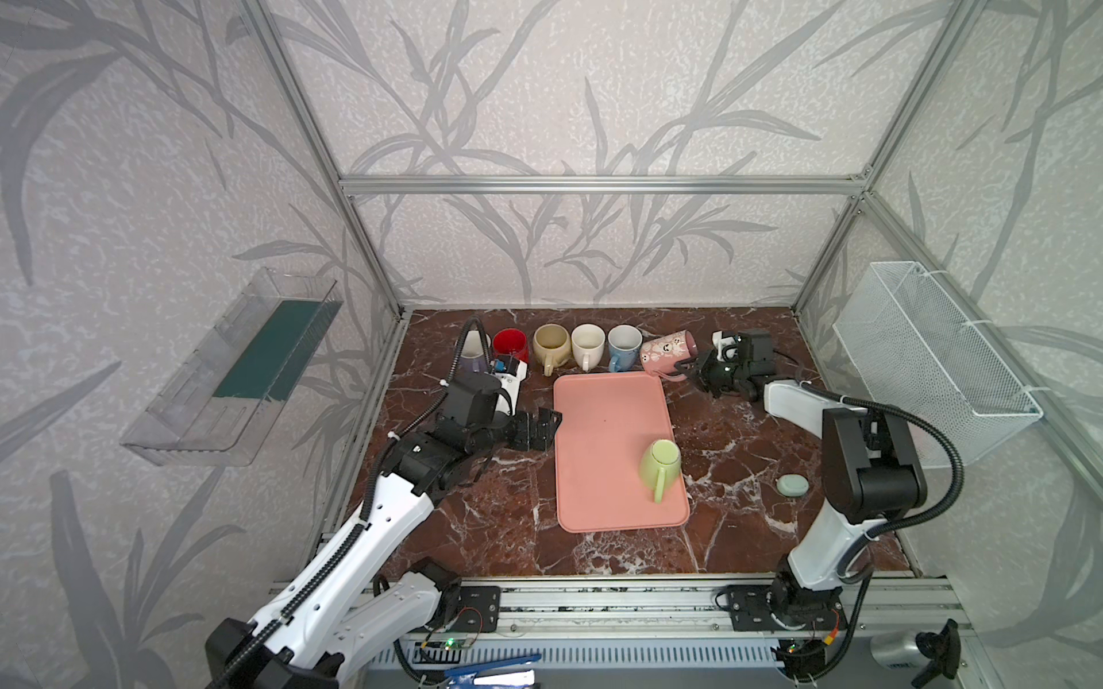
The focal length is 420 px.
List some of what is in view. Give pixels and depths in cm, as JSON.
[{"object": "beige speckled round mug", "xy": [549, 342], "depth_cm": 110.6}, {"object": "aluminium front rail", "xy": [629, 621], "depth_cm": 74.4}]
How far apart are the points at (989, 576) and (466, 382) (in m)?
0.92
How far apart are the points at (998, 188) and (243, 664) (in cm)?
116.1
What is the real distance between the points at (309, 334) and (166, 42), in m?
0.44
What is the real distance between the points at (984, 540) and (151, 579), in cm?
127.1
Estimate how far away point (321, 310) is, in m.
0.73
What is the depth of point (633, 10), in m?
0.74
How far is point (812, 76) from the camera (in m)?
0.82
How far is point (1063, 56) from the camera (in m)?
0.60
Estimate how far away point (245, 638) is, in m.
0.38
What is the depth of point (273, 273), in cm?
77.1
